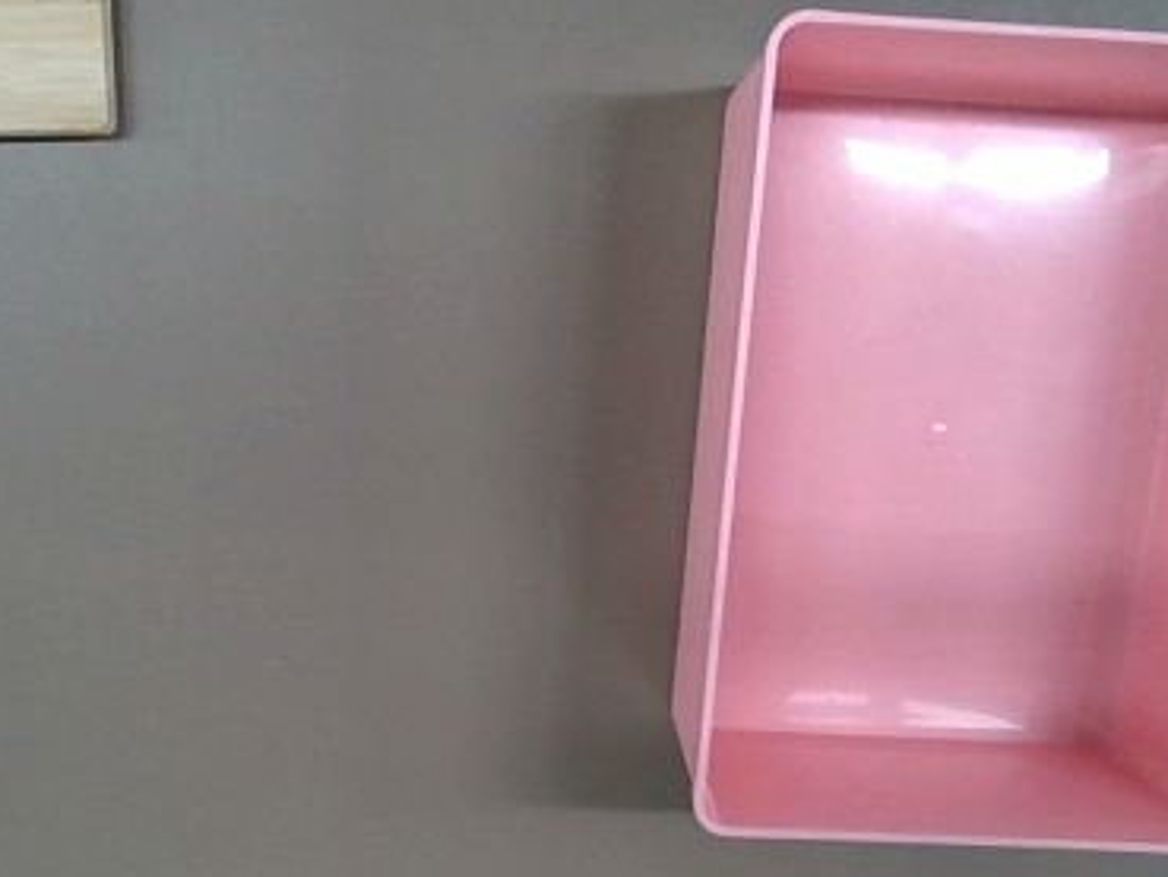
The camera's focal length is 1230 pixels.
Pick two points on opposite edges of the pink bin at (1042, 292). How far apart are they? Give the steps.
True size: about 32.5 cm
Edges: (1001, 843), (1075, 29)
Size in the image = sqrt((1075 - 1001)^2 + (843 - 29)^2) = 817 px
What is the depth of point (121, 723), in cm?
59.8
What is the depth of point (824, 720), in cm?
59.9
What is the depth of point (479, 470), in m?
0.57
